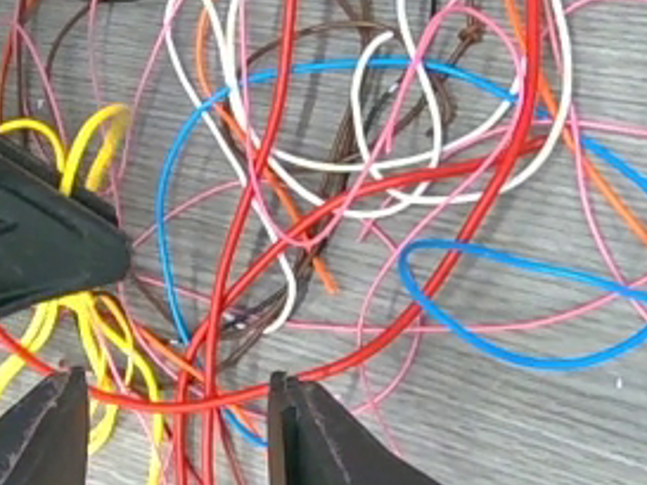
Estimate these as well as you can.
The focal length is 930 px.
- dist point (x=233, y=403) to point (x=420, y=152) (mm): 87
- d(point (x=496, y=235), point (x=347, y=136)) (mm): 51
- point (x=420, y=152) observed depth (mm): 266
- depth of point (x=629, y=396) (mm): 246
